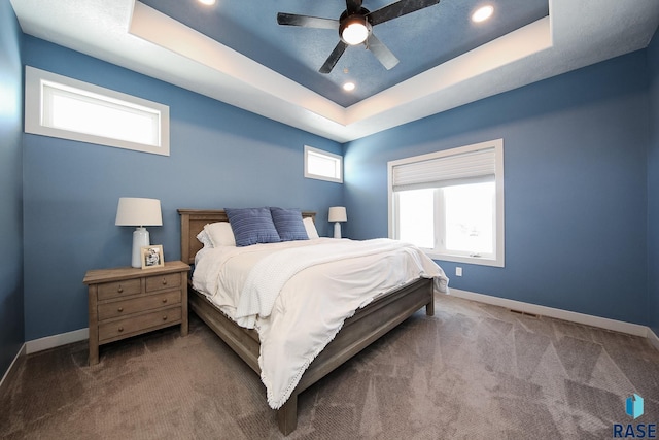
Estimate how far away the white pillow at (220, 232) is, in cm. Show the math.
Endpoints: (207, 234), (233, 234)
Physical span ~ 30.8 cm
Apparent span = 233 - 207 = 26 px
Focal length ~ 240 px
Depth = focal length * physical span / apparent span = 240 * 30.8 / 26 = 284.3 cm
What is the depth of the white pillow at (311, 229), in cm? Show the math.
Endpoints: (306, 217), (314, 239)
Physical span ~ 35.6 cm
Apparent span = sqrt((314 - 306)**2 + (239 - 217)**2) = 23 px
Depth = focal length * physical span / apparent span = 240 * 35.6 / 23 = 371.5 cm
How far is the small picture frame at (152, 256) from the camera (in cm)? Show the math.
Endpoints: (152, 245), (152, 268)
Physical span ~ 21.5 cm
Apparent span = 268 - 245 = 23 px
Depth = focal length * physical span / apparent span = 240 * 21.5 / 23 = 224.3 cm
